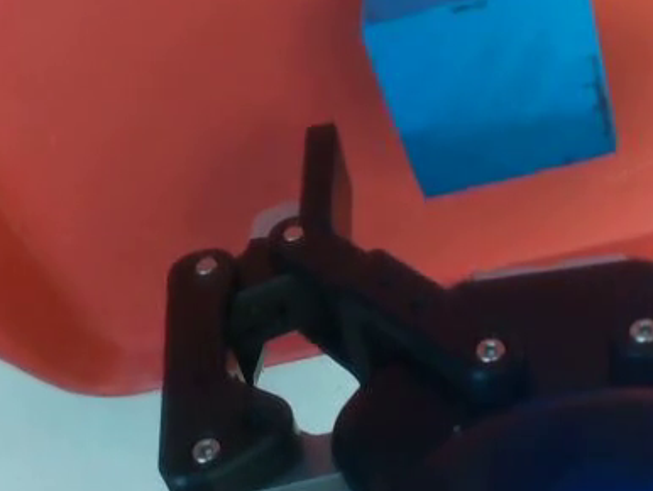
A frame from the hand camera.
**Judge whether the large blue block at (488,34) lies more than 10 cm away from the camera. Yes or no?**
yes

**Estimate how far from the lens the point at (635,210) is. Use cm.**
31.8 cm

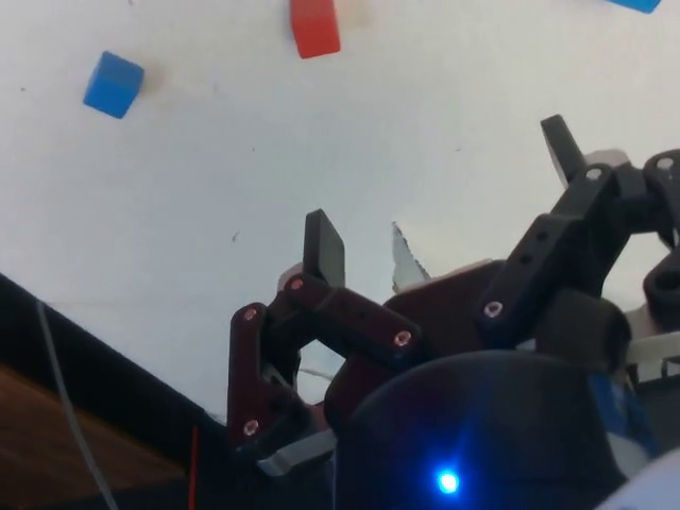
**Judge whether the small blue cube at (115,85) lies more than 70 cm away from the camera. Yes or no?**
no

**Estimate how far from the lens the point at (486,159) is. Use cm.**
56.7 cm

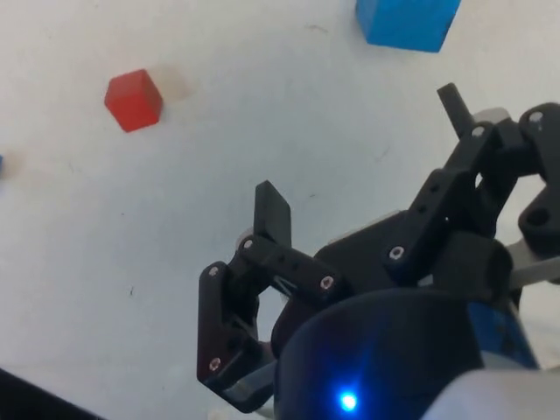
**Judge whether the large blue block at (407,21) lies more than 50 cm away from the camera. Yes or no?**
no

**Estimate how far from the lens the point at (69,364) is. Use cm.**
66.1 cm

